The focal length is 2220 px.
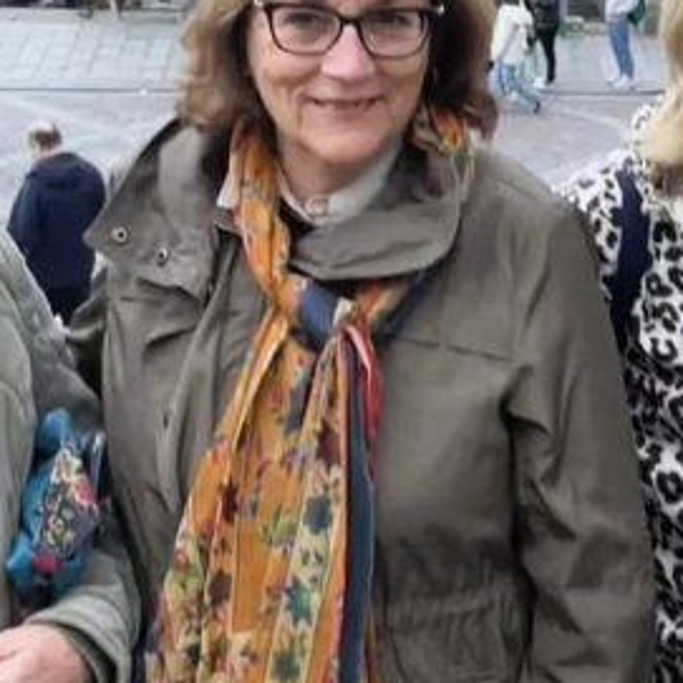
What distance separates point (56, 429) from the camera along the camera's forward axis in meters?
2.42

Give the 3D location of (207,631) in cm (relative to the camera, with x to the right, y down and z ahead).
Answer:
(-14, 31, 243)

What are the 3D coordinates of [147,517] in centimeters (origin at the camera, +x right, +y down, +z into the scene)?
(-21, 20, 249)

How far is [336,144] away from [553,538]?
485 mm

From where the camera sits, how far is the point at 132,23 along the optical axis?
18.1 m

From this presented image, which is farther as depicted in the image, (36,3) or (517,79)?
(36,3)

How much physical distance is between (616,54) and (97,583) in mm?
13191

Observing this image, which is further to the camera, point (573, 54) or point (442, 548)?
point (573, 54)

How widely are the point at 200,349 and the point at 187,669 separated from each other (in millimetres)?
350

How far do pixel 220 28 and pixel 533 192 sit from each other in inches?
15.2

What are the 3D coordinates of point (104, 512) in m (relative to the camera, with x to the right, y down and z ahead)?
(-0.26, 0.19, 2.49)

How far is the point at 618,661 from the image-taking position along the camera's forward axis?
2.42 meters

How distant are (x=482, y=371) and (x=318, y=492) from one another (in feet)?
0.70

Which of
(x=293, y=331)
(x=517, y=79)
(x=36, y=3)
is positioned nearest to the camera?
(x=293, y=331)

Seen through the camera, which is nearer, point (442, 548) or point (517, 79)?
point (442, 548)

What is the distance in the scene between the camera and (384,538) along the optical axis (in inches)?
93.9

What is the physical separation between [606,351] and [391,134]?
0.33 metres

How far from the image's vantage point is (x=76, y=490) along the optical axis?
2.39 meters

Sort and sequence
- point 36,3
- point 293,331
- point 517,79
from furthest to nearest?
point 36,3
point 517,79
point 293,331

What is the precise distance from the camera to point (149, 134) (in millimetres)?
2560

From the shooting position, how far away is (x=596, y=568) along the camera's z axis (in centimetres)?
241

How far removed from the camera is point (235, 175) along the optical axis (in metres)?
2.44

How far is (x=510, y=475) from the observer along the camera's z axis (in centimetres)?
241
